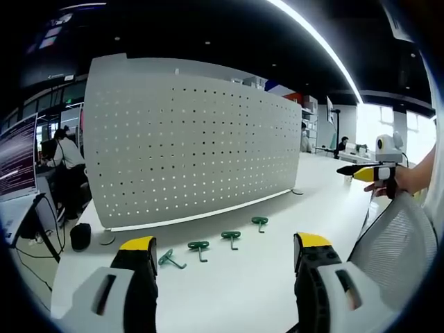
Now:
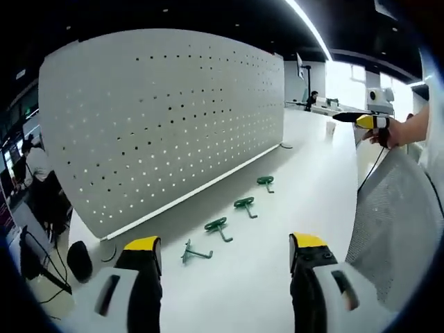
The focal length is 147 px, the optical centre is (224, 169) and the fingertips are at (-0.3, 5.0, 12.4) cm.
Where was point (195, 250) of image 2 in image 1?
[174, 260]
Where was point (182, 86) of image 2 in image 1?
[206, 125]
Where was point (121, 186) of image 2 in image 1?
[133, 194]
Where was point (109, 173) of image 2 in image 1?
[127, 181]
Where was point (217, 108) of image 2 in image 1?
[234, 149]
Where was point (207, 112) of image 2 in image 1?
[224, 150]
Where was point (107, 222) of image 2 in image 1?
[115, 217]
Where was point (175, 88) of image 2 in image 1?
[200, 126]
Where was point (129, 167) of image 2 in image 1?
[144, 181]
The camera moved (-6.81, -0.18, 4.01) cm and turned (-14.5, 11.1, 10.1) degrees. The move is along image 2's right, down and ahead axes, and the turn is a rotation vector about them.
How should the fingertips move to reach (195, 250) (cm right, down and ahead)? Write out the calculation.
Same point in image 1: (174, 260)
Lens distortion: too large to triangulate
Depth by eye ≈ 21.6 cm
Right of the camera ≈ -4.8 cm
Down from the camera ≈ 13.6 cm
Offset = (right, down, depth) - fingertips = (-4.8, 13.6, 21.6) - (-0.3, 5.0, 12.4) = (-4.5, 8.6, 9.2) cm
Between the fingers? no
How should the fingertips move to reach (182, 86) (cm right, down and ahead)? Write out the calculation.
Same point in image 1: (206, 125)
Lens distortion: too large to triangulate
Depth by eye ≈ 23.6 cm
Right of the camera ≈ -7.9 cm
Down from the camera ≈ -15.6 cm
Offset = (right, down, depth) - fingertips = (-7.9, -15.6, 23.6) - (-0.3, 5.0, 12.4) = (-7.6, -20.6, 11.2) cm
Between the fingers? no
